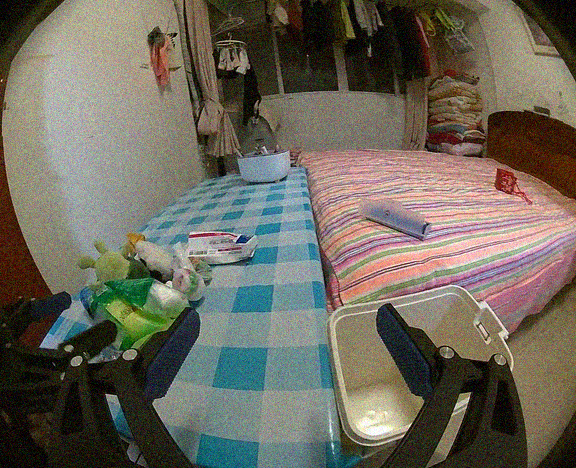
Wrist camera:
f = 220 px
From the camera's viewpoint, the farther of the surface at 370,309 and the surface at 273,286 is the surface at 273,286.
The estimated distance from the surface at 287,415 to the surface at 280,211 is 49.7 cm.
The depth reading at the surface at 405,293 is 32.2 cm.
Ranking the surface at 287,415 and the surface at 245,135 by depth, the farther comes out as the surface at 245,135.
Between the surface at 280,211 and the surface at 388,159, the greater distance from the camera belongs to the surface at 388,159.
